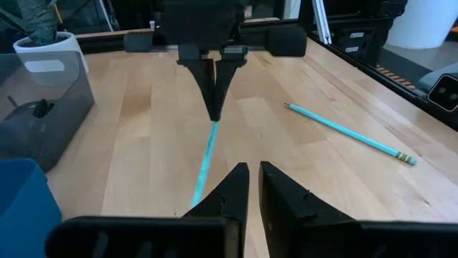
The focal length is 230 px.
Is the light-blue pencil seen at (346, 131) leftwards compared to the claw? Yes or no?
no

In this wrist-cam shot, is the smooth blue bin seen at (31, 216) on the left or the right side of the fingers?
Confirmed: left.

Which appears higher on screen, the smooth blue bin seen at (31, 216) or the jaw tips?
In the image, the jaw tips appear higher than the smooth blue bin seen at (31, 216).

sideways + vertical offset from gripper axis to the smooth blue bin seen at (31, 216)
The in-plane displacement from the gripper axis to the smooth blue bin seen at (31, 216) amounts to 0.170 meters left and 0.071 meters down.

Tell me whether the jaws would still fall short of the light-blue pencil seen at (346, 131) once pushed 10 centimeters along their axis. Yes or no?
yes

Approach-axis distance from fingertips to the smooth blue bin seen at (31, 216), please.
About 0.052 meters, forward only.

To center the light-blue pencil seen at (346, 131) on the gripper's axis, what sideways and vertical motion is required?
The gripper should go 0.148 meters right and 0.054 meters down.

